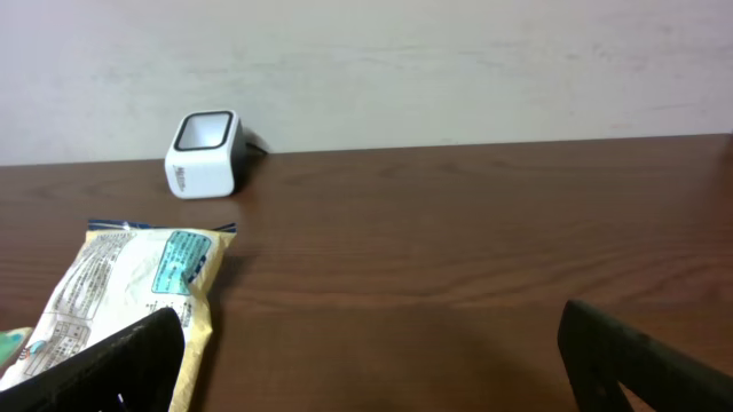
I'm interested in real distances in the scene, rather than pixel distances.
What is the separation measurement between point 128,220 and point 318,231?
255 mm

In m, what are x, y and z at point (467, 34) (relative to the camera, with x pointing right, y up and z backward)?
(0.147, 0.238, -0.519)

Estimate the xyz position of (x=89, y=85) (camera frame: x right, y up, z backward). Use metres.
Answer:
(-0.426, 0.186, -0.573)

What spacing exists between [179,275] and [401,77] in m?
0.413

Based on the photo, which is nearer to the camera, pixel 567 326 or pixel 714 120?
pixel 567 326

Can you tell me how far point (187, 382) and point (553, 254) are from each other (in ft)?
1.093

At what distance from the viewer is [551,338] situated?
0.279 m

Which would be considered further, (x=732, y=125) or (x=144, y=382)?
(x=732, y=125)

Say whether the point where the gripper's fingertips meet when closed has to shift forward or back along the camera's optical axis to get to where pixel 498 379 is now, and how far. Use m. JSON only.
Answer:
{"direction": "forward", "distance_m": 0.159}

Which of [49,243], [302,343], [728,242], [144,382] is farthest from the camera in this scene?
[49,243]

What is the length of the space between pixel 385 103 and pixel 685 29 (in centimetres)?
42.3

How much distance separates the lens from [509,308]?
30.7 cm

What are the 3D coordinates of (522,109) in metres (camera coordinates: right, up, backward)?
(0.246, 0.147, -0.571)

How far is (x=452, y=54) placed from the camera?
533mm

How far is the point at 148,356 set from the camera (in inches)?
3.09

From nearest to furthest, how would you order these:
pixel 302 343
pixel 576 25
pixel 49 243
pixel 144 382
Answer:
pixel 144 382 < pixel 302 343 < pixel 49 243 < pixel 576 25

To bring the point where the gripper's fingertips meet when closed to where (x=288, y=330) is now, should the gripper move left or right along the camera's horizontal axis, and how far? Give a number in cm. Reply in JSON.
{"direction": "left", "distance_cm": 6.1}

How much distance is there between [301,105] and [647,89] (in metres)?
0.522

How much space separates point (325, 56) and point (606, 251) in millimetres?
432

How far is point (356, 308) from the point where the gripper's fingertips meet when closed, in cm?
23.0

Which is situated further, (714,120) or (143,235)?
(714,120)

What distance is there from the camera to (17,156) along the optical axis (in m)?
0.643

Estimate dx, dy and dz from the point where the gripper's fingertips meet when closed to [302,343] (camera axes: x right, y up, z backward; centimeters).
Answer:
(-4.7, -7.4, -19.6)

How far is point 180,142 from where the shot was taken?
19.62 inches

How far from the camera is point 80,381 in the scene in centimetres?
6.4

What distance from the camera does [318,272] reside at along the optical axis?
361mm

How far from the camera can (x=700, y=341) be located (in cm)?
26.8
